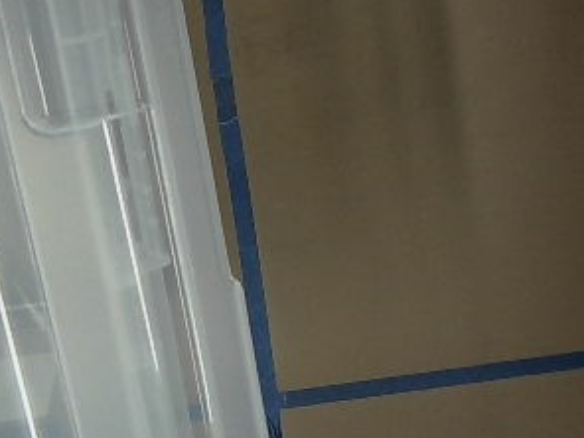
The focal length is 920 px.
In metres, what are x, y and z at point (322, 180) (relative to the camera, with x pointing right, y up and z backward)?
(0.015, 0.020, -0.470)

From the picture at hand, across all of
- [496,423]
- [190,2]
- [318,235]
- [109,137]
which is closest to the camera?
[109,137]

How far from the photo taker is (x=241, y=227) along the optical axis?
1.560 feet

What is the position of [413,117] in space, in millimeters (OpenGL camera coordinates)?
(60, 51, -465)

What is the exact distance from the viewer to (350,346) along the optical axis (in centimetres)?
49.7

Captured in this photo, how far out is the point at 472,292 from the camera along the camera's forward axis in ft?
1.618

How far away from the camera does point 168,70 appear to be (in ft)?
0.934

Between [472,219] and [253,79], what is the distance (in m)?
0.134

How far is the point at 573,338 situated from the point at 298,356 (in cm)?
14.5

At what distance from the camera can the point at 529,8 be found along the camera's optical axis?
0.454 m

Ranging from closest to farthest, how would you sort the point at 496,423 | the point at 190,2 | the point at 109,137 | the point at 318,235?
the point at 109,137
the point at 190,2
the point at 318,235
the point at 496,423

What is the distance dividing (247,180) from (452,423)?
17.6 centimetres

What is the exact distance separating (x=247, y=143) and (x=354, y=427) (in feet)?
0.553

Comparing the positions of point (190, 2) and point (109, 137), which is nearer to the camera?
point (109, 137)

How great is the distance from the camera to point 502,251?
1.601 feet

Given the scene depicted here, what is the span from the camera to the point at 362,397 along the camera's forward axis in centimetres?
50.6

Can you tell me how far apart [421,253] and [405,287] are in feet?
0.065

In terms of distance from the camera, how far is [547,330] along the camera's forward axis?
50.2cm

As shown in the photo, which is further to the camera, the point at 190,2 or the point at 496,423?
the point at 496,423

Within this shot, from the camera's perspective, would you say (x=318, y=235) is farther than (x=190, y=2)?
Yes

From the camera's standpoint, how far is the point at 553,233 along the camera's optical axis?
487 mm

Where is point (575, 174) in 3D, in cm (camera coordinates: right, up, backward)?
(14.3, 2.3, -47.9)

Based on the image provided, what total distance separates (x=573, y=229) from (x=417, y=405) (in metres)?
0.124
